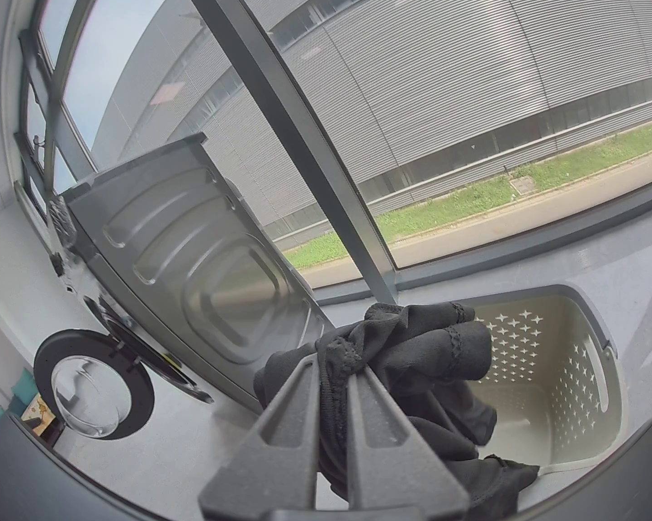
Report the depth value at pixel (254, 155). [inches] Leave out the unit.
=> 30.4
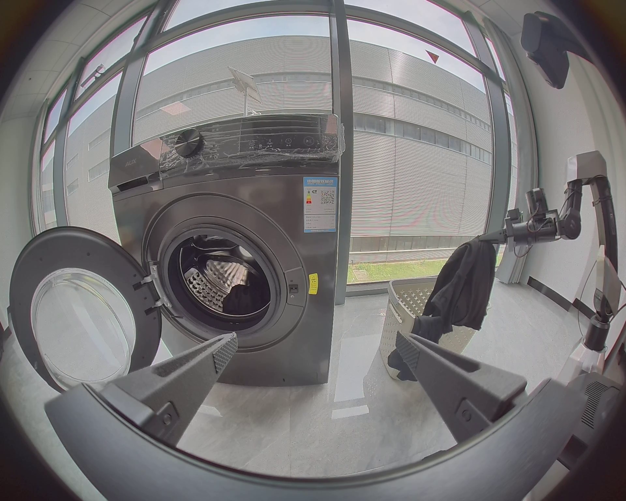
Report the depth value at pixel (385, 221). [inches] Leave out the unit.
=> 40.3
